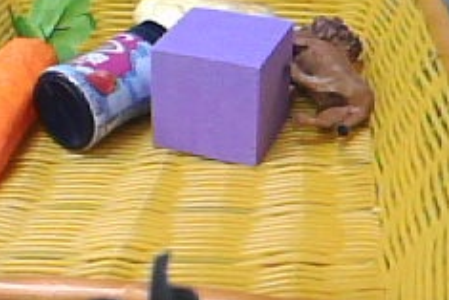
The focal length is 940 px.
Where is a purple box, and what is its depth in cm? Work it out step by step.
Position in the image: (222, 60)
Edges: (211, 155), (229, 11)
Apparent span = sqrt((229 - 211)^2 + (155 - 11)^2) = 145 px
Actual span: about 7.9 cm
Depth = focal length * actual span / apparent span = 940 * 7.9 / 145 = 51.2 cm
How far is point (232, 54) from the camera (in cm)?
47.4
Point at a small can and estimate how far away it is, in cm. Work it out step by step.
Position in the image: (86, 94)
Edges: (91, 52), (126, 121)
Apparent span = sqrt((126 - 91)^2 + (121 - 52)^2) = 77 px
Actual span: about 4.2 cm
Depth = focal length * actual span / apparent span = 940 * 4.2 / 77 = 51.3 cm
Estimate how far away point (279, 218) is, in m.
0.447
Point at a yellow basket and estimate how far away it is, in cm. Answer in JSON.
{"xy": [363, 251], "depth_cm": 41.9}
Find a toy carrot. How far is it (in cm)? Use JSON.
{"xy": [58, 25], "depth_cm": 57.2}
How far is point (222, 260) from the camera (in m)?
0.416
